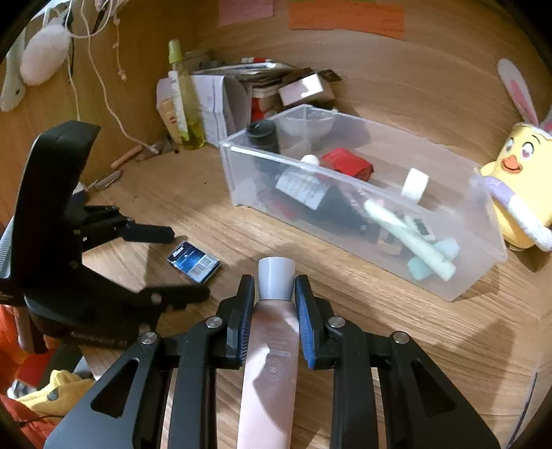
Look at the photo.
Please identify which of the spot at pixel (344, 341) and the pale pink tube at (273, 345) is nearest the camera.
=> the spot at pixel (344, 341)
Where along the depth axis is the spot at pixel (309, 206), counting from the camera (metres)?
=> 0.177 m
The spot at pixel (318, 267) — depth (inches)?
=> 7.0 in
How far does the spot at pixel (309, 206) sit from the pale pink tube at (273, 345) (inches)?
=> 4.6 in
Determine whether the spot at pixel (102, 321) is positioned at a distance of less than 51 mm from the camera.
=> no
